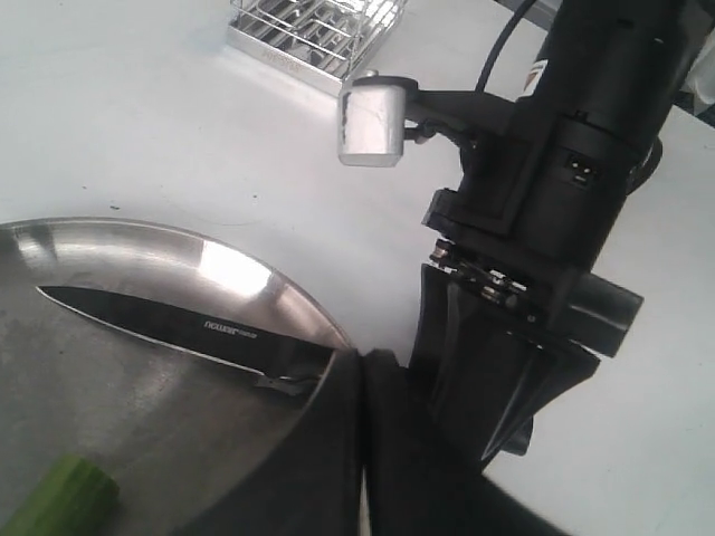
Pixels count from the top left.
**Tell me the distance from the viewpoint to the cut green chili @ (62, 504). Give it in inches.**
7.4 in

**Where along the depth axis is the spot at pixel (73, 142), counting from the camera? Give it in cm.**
31.8 cm

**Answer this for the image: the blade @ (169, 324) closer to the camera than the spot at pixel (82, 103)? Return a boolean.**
true

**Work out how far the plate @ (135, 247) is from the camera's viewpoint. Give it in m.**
0.276 m

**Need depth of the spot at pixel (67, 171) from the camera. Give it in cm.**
30.4 cm

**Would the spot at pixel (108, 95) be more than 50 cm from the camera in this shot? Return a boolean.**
false

